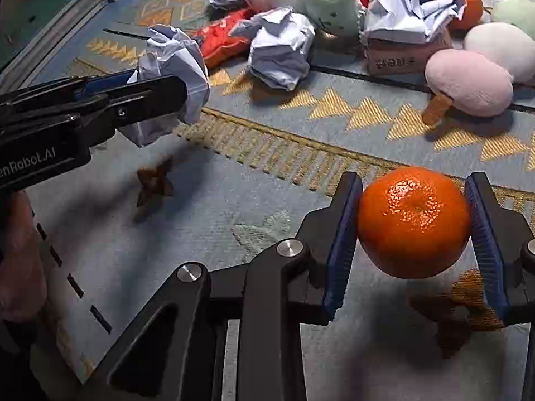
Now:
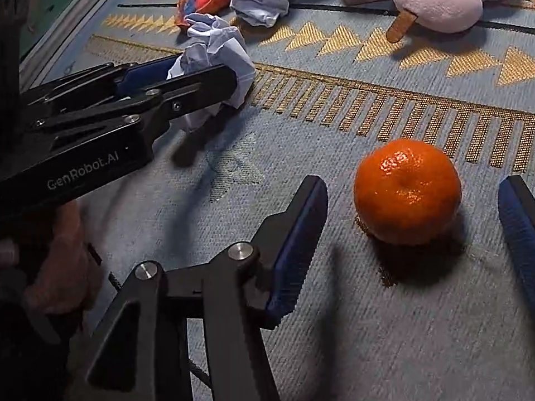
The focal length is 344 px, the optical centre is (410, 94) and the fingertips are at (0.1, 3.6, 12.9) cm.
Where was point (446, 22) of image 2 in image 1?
[482, 108]
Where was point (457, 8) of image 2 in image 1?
[493, 95]
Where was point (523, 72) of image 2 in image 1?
out of view
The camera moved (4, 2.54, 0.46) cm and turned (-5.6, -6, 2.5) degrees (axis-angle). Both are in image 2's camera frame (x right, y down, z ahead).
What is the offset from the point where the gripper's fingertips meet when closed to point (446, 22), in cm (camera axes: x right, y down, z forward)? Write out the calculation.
Same point in image 1: (482, 108)
Lens distortion: small
Without the rotation = (482, 108) rotated by (5.6, 6, -2.5) degrees = (521, 70)
Disparity in x = 521 - 446 = 75 px
Pixels from centre = 521 - 410 = 111 px
Depth = (focal length · move right - pixels from centre · move ahead) / disparity = (344 · 4 - 111 · 0.46) / 75 = (1376 - 51.06) / 75 = 1324.94 / 75 = 17.7 cm
Right of the camera = (x - centre x) · depth / focal length = (446 - 410) · 17.7 / 344 = 1.9 cm
Down from the camera = (y - centre y) · depth / focal length = (22 - 94) · 17.7 / 344 = -3.7 cm
From the fingertips = (right, down, depth) - fingertips = (1.9, -3.7, 17.7) - (0.1, 3.6, 12.9) = (1.8, -7.3, 4.8) cm
Between the fingers? no
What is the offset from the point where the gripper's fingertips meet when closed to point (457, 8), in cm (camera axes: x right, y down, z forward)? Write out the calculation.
Same point in image 1: (493, 95)
Lens distortion: small
Without the rotation = (493, 95) rotated by (5.6, 6, -2.5) degrees = (532, 56)
Disparity in x = 532 - 457 = 75 px
Pixels from centre = 532 - 410 = 122 px
Depth = (focal length · move right - pixels from centre · move ahead) / disparity = (344 · 4 - 122 · 0.46) / 75 = (1376 - 56.12) / 75 = 1319.88 / 75 = 17.6 cm
Right of the camera = (x - centre x) · depth / focal length = (457 - 410) · 17.6 / 344 = 2.4 cm
Down from the camera = (y - centre y) · depth / focal length = (8 - 94) · 17.6 / 344 = -4.4 cm
From the fingertips = (right, down, depth) - fingertips = (2.4, -4.4, 17.6) - (0.1, 3.6, 12.9) = (2.3, -8.0, 4.7) cm
Between the fingers? no
